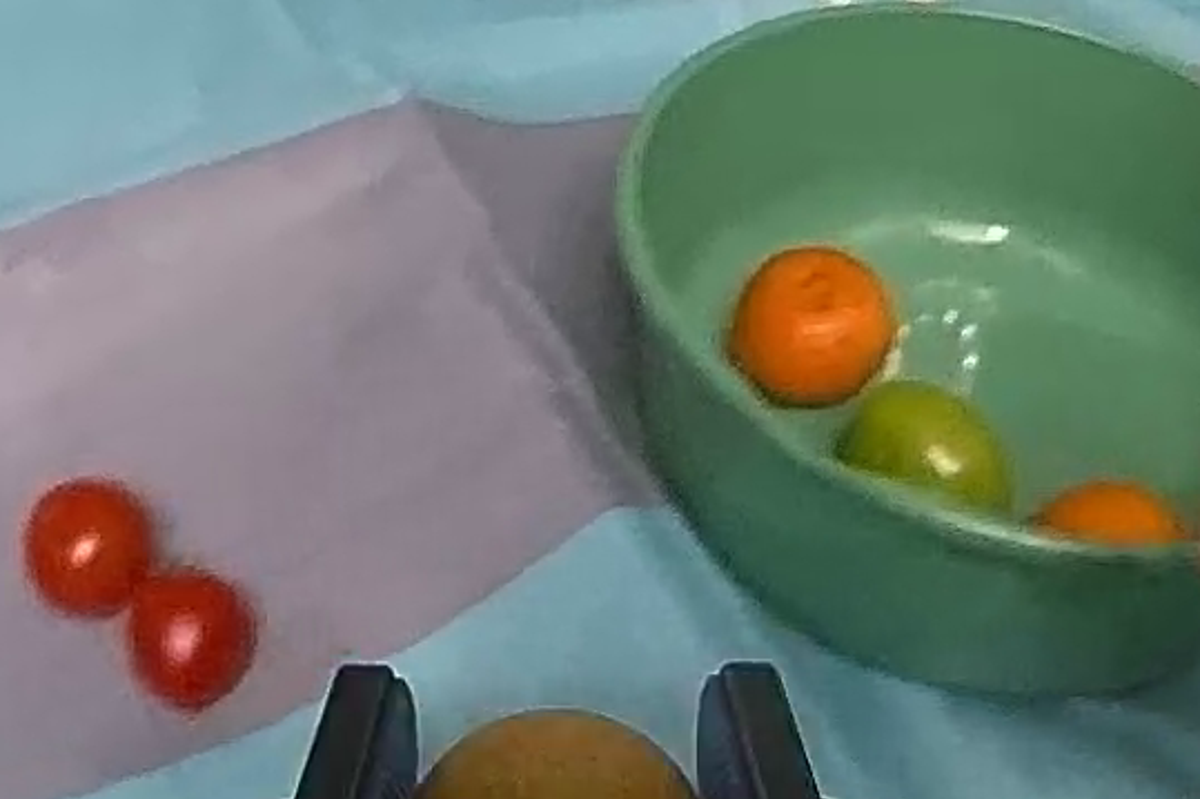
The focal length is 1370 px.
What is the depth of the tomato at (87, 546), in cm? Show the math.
Actual size ≈ 3.1 cm
Edges: (87, 479), (87, 615)
Size in the image = 615 - 479 = 136 px
Depth = focal length · actual size / size in the image = 1370 · 3.1 / 136 = 31.2 cm
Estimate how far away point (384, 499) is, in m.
0.316
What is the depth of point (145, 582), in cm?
28.8
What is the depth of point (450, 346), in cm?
33.9
